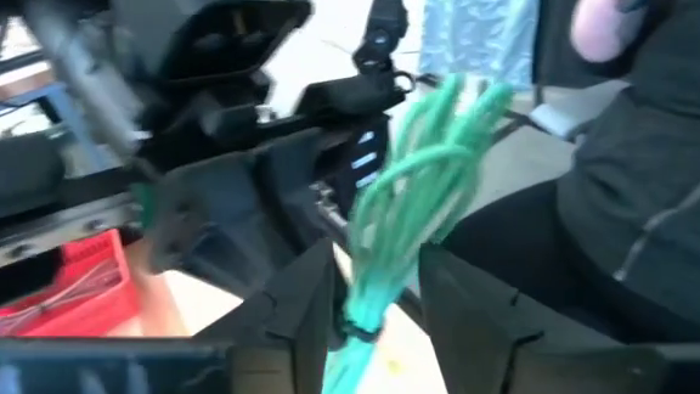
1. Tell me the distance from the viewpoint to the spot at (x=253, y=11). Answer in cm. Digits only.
13.1
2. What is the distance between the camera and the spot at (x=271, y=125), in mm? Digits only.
171
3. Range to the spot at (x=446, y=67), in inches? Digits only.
115.5
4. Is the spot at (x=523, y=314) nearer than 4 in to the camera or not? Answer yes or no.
yes
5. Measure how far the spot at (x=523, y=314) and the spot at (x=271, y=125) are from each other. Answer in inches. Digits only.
5.2
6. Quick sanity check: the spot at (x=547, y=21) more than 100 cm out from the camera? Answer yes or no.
yes
